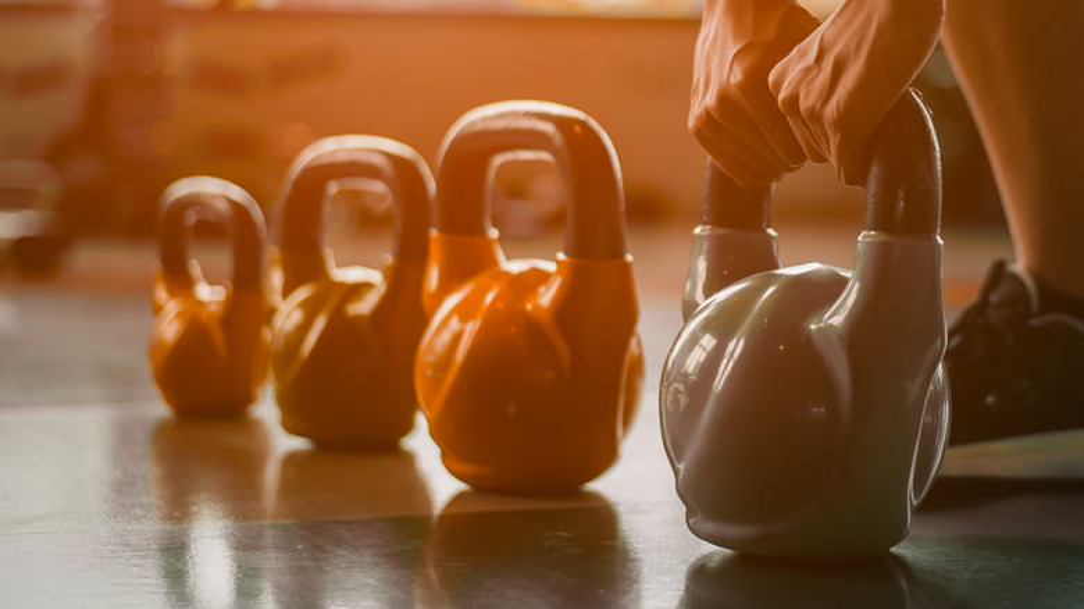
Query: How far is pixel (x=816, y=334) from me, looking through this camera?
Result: The estimated depth of pixel (x=816, y=334) from the camera is 1117 mm.
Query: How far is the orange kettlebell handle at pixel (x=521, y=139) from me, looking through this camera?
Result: The estimated depth of the orange kettlebell handle at pixel (x=521, y=139) from the camera is 1363 mm.
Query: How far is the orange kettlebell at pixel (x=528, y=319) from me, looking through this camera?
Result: The estimated depth of the orange kettlebell at pixel (x=528, y=319) from the camera is 1313 mm.
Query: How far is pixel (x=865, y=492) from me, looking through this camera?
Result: The estimated depth of pixel (x=865, y=492) from the camera is 1109 mm.
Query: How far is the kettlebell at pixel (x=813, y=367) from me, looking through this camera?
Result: The estimated depth of the kettlebell at pixel (x=813, y=367) from the camera is 1113 mm.
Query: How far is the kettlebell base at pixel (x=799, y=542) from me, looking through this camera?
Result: The estimated depth of the kettlebell base at pixel (x=799, y=542) from the camera is 1122 mm.
